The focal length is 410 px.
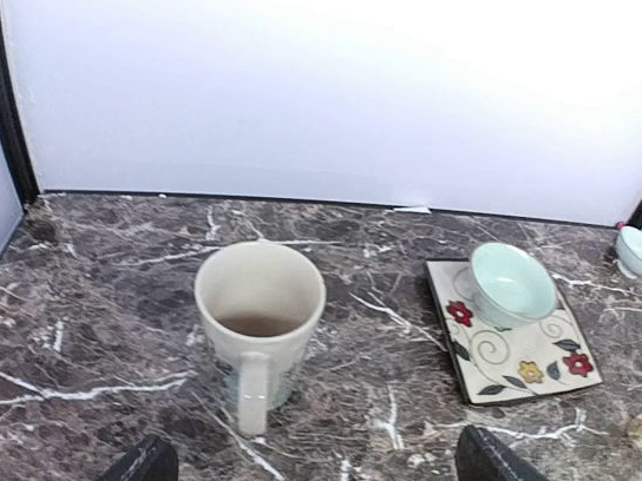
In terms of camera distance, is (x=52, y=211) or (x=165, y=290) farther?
(x=52, y=211)

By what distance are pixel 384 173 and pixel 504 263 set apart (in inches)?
9.00

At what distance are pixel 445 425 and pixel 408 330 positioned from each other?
0.118 meters

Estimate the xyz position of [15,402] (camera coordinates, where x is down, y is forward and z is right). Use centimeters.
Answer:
(15.8, 29.2, -29.4)

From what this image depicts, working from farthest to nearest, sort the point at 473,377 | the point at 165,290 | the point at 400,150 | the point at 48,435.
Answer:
the point at 400,150 → the point at 165,290 → the point at 473,377 → the point at 48,435

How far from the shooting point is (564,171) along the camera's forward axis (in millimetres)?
628

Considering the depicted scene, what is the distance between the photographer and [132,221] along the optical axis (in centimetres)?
50.7

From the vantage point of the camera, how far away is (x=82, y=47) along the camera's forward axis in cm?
42.2

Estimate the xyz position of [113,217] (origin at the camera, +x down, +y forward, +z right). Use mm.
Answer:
(-32, 505, -283)

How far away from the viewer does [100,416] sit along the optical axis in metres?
0.309

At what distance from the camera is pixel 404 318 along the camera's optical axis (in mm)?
455

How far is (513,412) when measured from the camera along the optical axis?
14.82 inches

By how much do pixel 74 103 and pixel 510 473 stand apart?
0.604 m

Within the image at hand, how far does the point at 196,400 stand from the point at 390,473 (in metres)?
0.189

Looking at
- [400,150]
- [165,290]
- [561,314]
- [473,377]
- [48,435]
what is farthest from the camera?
[400,150]

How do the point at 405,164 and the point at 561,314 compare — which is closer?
the point at 561,314

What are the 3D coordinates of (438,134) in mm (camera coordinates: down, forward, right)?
(-155, 565, 173)

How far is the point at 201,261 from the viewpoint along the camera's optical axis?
47.3 cm

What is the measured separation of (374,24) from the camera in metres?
0.454

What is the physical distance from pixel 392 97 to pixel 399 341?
31.8 cm

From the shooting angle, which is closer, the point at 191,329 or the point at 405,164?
the point at 191,329

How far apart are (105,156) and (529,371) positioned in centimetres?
63.2

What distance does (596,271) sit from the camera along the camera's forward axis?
582 millimetres
